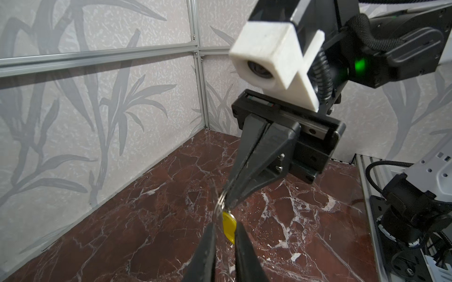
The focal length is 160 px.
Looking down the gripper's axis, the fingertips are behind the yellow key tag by 1.0 inches.
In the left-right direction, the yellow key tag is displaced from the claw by 0.2 inches to the right.
